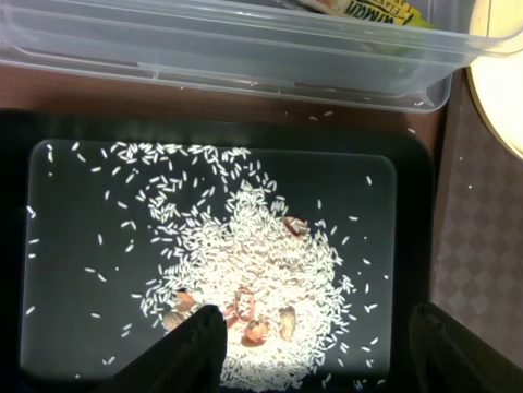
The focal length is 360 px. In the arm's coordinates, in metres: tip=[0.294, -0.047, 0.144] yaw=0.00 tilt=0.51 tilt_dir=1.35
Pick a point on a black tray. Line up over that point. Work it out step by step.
Black tray: pixel (2, 135)
Going straight down, the gripper lands at: (286, 254)
Gap right in the picture ~ -0.169 m
Gap up in the picture ~ 0.072 m
Picture right, in the arm's axes = (cos(yaw), sin(yaw)) = (cos(0.00), sin(0.00)) = (1.000, 0.000)
Picture up, in the arm's axes = (-sin(yaw), cos(yaw)) = (0.000, 1.000)
Move = gap right * picture right + gap up * picture up = -0.169 * (1.000, 0.000) + 0.072 * (0.000, 1.000) = (-0.169, 0.072) m
New position = tip + move = (0.294, -0.047) + (-0.169, 0.072) = (0.125, 0.025) m
Distance to move = sqrt((-0.169)**2 + 0.072**2) = 0.184 m
Lined up already (within 0.02 m)? 0.184 >= 0.02, so no
